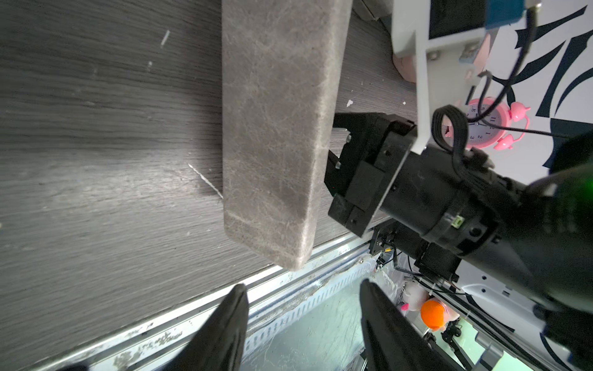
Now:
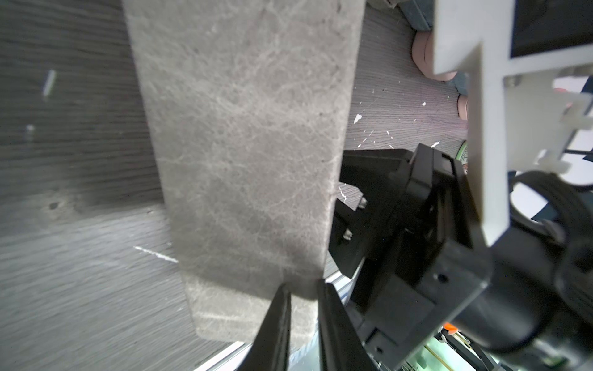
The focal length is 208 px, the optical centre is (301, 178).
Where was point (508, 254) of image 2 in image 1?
[437, 158]
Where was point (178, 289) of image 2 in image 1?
[210, 210]
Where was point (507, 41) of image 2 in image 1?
[427, 28]
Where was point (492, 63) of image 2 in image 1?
[420, 42]
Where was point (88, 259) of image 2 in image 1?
[161, 164]
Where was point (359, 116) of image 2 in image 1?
[350, 101]
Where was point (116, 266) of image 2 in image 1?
[175, 176]
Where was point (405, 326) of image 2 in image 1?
[373, 195]
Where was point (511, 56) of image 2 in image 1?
[429, 37]
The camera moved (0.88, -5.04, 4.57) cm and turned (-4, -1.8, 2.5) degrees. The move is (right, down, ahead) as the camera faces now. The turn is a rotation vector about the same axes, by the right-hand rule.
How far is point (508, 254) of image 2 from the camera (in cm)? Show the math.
Same point in image 1: (437, 158)
Lens distortion: small
With the camera's turn undone = (437, 158) rotated by (4, 1.8, -2.5) degrees = (447, 136)
Parallax in y = 136 - 254 = -118 px
Pixels from centre = 136 - 178 = -42 px
Depth = (focal length * move down - pixels from centre * move ahead) / parallax = (208 * (-5.04) - (-42) * 4.57) / (-118) = (-1048.32 - (-191.94)) / (-118) = -856.38 / (-118) = 7.3 cm
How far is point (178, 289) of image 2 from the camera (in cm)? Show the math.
Same point in image 1: (210, 210)
Lens distortion: small, but non-square pixels can throw off triangulation
Estimated depth ~ 13.4 cm
